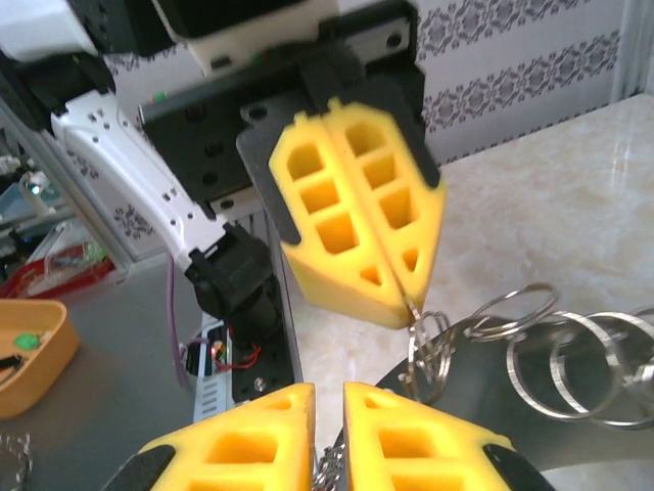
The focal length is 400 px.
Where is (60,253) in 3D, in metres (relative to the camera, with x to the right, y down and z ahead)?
(-0.568, 0.007, 0.849)

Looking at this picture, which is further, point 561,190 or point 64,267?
point 64,267

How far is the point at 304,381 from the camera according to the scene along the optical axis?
44.2cm

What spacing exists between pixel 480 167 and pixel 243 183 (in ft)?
2.007

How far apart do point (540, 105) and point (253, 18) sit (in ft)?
2.663

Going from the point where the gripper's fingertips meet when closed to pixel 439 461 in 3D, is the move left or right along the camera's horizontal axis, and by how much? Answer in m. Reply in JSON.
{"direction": "right", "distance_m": 0.016}

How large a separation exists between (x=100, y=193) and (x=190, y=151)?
0.648 metres

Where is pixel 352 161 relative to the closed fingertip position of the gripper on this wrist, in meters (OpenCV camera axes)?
(0.007, -0.061, 0.023)

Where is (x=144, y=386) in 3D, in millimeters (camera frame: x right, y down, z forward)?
(-231, 172, 504)

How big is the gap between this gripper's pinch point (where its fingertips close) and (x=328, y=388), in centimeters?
35.2

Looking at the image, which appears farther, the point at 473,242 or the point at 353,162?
the point at 473,242

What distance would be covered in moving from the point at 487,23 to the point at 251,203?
68.2cm

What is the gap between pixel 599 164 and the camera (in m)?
0.595

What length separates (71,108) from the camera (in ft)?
1.270

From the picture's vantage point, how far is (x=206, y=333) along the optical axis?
0.552m

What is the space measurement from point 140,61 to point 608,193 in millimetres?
670

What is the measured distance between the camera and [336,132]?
0.119 m

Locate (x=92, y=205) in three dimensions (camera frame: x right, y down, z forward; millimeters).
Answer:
(-406, -77, 690)

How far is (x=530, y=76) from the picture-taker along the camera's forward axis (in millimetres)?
736

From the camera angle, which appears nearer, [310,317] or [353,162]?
[353,162]

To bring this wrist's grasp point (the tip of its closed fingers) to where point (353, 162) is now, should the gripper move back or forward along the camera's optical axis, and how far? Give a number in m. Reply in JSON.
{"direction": "forward", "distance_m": 0.023}

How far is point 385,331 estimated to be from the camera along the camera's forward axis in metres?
0.464

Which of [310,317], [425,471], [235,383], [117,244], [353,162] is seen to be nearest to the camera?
[425,471]

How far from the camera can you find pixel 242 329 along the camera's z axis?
0.473 metres

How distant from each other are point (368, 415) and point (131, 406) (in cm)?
50.6

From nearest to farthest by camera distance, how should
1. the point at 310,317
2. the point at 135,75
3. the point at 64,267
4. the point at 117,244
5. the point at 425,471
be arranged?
the point at 425,471, the point at 310,317, the point at 135,75, the point at 117,244, the point at 64,267

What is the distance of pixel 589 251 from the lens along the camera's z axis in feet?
1.546
